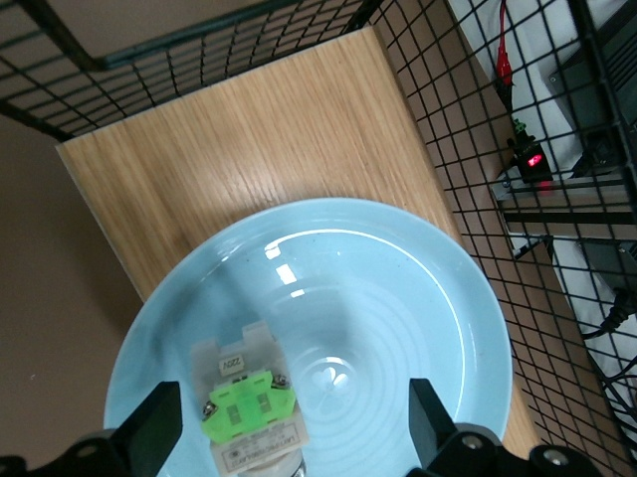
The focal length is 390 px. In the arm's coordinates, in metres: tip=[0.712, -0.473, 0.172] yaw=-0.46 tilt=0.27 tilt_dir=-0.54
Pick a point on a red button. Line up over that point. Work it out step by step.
Red button: at (251, 407)
Spot straight below the gripper: (297, 388)
Error right in the image ≈ -0.020 m
Error up in the image ≈ -0.002 m
Image right, in the arm's axes = (cos(yaw), sin(yaw)) = (cos(-0.46), sin(-0.46)) = (0.896, -0.444)
Image up, in the arm's axes = (-sin(yaw), cos(yaw)) = (0.444, 0.896)
Move = error right × image right + error up × image up = -0.020 × (0.896, -0.444) + (-0.002) × (0.444, 0.896) = (-0.019, 0.007) m
Target = tip + move = (0.712, -0.473) + (-0.019, 0.007) = (0.693, -0.466) m
Length of the move = √((-0.019)² + 0.007²) = 0.02025 m
Lined up to begin with (within 0.02 m)? 0.02025 ≥ 0.02, so no
